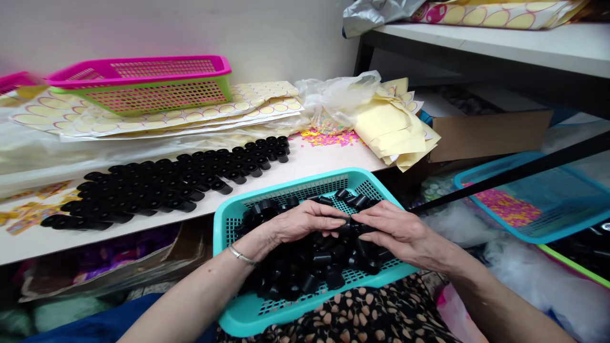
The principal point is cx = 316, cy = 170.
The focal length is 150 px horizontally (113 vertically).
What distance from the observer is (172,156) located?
1.337ft

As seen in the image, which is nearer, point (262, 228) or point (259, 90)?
point (262, 228)

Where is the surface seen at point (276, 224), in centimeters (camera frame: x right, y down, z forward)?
(-5.6, 10.1, 21.4)

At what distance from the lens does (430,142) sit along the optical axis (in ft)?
1.23

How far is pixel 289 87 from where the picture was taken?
0.51m

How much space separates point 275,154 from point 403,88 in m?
0.46

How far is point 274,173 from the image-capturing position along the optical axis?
15.94 inches

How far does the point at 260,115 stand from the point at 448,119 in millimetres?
525

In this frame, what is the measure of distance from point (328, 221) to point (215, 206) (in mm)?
282

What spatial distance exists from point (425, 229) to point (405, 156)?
274mm

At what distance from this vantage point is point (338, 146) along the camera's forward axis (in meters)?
0.47

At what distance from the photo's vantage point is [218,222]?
0.29 metres

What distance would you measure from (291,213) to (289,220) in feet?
0.05

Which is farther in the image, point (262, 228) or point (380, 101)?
point (380, 101)

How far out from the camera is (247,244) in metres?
0.21

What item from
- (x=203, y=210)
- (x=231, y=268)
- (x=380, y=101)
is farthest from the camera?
(x=380, y=101)

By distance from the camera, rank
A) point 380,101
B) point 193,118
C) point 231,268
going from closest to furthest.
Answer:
point 231,268, point 193,118, point 380,101

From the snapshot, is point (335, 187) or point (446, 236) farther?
point (446, 236)

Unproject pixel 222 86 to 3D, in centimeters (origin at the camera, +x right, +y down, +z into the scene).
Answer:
(-25.3, -30.1, 40.9)

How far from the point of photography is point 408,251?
6.78 inches

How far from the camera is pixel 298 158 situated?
43.8 cm

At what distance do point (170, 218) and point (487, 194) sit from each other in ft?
3.04

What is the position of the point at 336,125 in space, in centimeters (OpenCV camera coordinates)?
(6.4, -18.8, 47.8)
